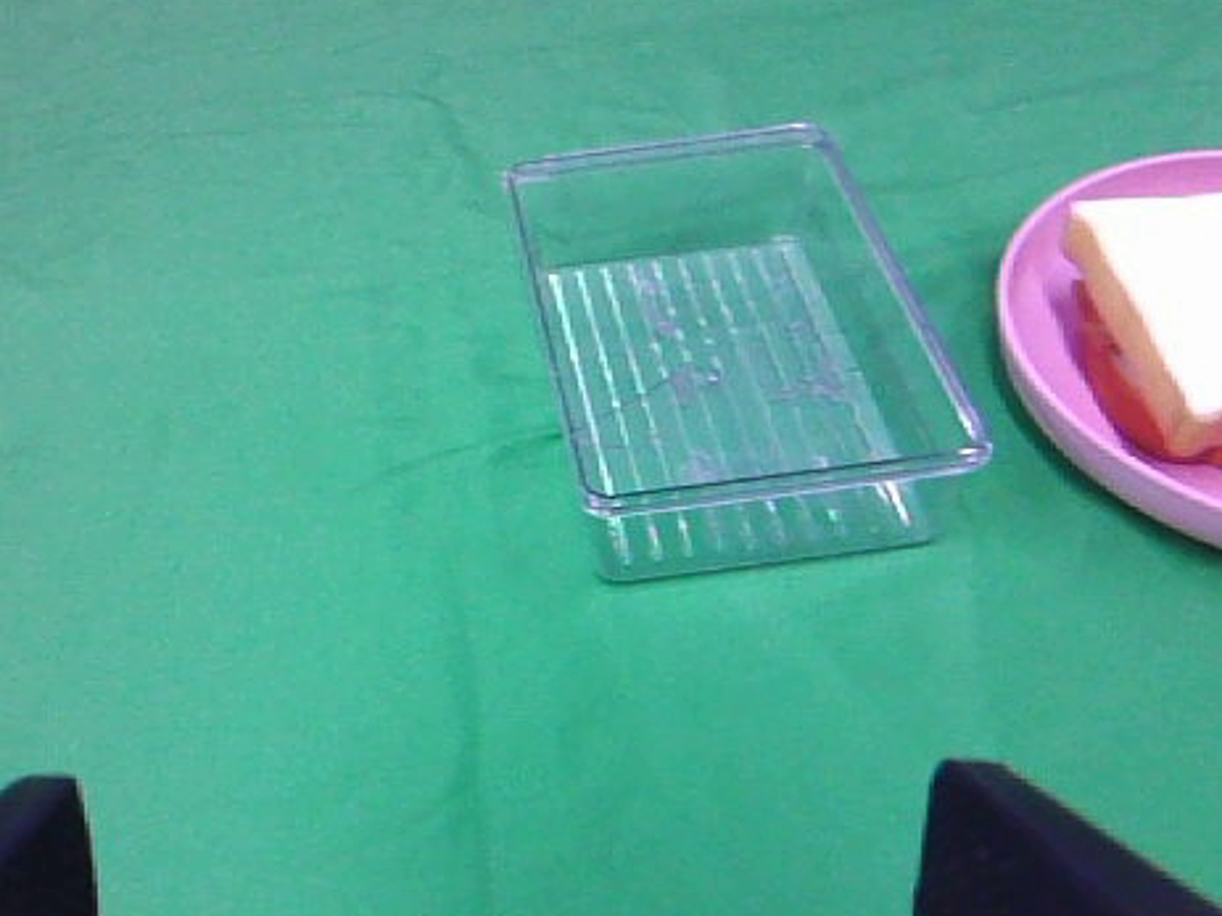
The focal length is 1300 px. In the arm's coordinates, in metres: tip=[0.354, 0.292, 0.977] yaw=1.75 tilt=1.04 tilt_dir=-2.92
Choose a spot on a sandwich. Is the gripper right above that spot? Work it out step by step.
Sandwich: pixel (1220, 326)
Where the gripper would land: below the image
Offset right in the image ≈ 0.239 m
Offset up in the image ≈ 0.282 m
Image right, in the arm's axes = (cos(yaw), sin(yaw)) = (cos(1.75), sin(1.75)) = (-0.178, 0.984)
Image up, in the arm's axes = (-sin(yaw), cos(yaw)) = (-0.984, -0.178)
Move = offset right × image right + offset up × image up = 0.239 × (-0.178, 0.984) + 0.282 × (-0.984, -0.178) = (-0.320, 0.185) m
Target = tip + move = (0.354, 0.292) + (-0.320, 0.185) = (0.034, 0.477) m
Distance to move = √((-0.320)² + 0.185²) = 0.370 m
Lined up (within 0.02 m)? 0.370 ≥ 0.02, so no
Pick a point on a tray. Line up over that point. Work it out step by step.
Tray: pixel (742, 339)
Where the gripper would land: below the image
Offset right in the image ≈ 0.088 m
Offset up in the image ≈ 0.333 m
Image right, in the arm's axes = (cos(yaw), sin(yaw)) = (cos(1.75), sin(1.75)) = (-0.178, 0.984)
Image up, in the arm's axes = (-sin(yaw), cos(yaw)) = (-0.984, -0.178)
Move = offset right × image right + offset up × image up = 0.088 × (-0.178, 0.984) + 0.333 × (-0.984, -0.178) = (-0.343, 0.027) m
Target = tip + move = (0.354, 0.292) + (-0.343, 0.027) = (0.011, 0.319) m
Distance to move = √((-0.343)² + 0.027²) = 0.344 m
Already lined up (within 0.02 m)? 0.344 ≥ 0.02, so no
